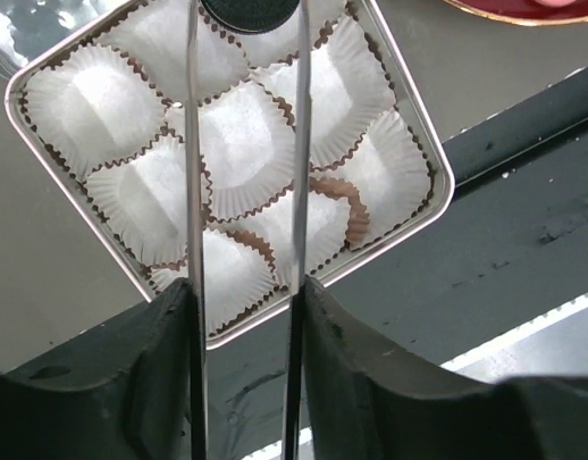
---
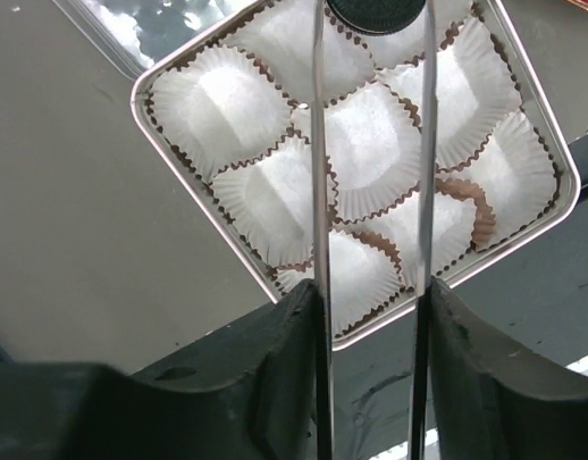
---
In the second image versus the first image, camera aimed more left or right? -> Left.
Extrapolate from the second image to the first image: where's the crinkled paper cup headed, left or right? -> Left.
